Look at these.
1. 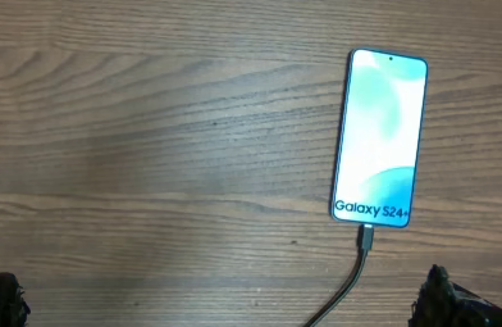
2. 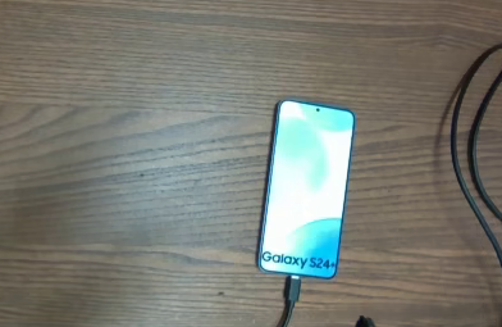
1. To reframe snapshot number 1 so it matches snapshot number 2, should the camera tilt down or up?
up
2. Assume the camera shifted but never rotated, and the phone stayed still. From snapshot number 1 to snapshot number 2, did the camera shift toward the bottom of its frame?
no
